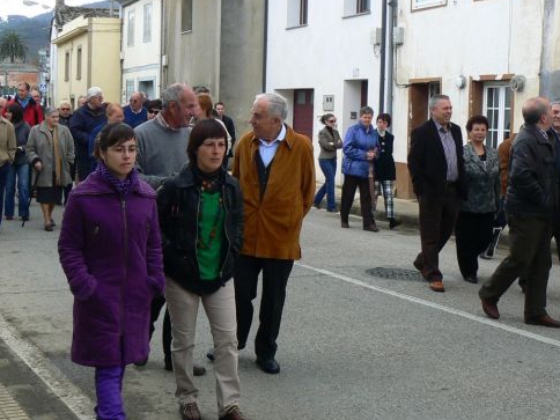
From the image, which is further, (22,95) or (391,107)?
(391,107)

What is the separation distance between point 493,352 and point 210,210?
8.95 ft

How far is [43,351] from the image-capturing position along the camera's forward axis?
6906mm

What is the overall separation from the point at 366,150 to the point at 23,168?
5219 millimetres

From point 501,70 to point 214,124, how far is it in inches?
495

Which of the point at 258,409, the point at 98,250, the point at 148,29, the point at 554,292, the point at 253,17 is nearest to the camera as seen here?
the point at 98,250

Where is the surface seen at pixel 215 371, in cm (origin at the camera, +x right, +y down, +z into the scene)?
(-35, 89, 532)

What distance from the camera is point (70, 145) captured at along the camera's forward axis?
14.1 metres

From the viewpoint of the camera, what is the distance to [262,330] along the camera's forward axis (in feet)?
21.4

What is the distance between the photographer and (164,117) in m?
6.26

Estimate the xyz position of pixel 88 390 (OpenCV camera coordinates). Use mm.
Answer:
(-1184, 1116, 5943)

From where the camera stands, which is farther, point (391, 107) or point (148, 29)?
point (148, 29)

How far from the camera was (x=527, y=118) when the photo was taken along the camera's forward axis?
8.09m

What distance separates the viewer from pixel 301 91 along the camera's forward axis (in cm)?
2526

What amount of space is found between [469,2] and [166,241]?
544 inches

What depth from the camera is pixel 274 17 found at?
25864mm

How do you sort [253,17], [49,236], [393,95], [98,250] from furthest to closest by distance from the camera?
[253,17], [393,95], [49,236], [98,250]

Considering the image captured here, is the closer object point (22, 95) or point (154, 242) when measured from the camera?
point (154, 242)

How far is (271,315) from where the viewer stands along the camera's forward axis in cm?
638

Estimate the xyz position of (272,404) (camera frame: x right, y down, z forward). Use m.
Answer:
(-0.05, 1.16, 5.77)

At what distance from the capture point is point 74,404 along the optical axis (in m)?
5.63

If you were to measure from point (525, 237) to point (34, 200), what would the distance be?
1176cm

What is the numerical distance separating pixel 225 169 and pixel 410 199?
14566 mm
